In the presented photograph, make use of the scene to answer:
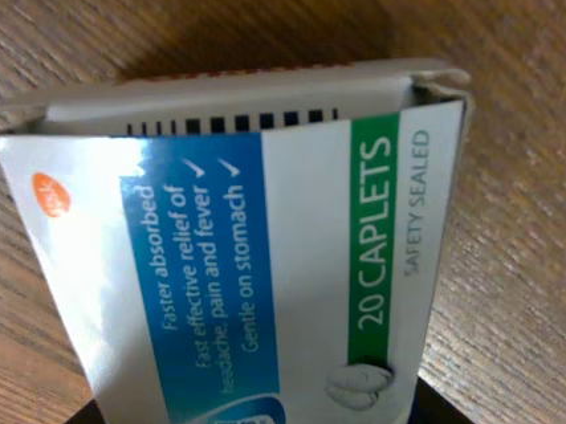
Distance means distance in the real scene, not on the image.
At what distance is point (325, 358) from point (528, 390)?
71mm

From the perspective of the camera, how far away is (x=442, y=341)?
0.10 meters

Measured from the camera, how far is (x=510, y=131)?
76 mm

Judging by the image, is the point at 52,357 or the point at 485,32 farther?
the point at 52,357

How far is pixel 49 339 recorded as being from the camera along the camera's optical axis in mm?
93

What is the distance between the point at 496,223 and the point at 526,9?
0.04 m

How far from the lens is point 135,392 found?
0.06m

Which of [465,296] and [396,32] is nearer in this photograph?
[396,32]

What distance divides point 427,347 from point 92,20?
0.298 feet

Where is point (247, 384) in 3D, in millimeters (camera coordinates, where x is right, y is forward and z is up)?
(-5, 60, -25)

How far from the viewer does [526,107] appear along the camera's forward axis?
0.242 feet

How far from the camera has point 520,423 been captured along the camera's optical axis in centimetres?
10.7

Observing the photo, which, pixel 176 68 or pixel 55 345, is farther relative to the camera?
pixel 55 345

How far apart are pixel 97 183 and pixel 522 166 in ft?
0.23

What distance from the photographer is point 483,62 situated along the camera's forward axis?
0.228ft

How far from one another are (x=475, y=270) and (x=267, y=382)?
5.1cm

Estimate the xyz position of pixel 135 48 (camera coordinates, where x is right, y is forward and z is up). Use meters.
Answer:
(-0.023, 0.067, 0.026)

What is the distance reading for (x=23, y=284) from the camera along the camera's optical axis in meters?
0.09

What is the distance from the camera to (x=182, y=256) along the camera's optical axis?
0.169 ft

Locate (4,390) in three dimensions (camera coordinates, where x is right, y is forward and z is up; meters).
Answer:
(-0.067, 0.099, -0.043)

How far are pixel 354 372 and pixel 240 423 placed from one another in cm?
1.9

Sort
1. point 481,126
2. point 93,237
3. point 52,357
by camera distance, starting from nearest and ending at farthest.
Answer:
1. point 93,237
2. point 481,126
3. point 52,357

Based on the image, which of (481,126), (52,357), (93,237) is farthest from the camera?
(52,357)
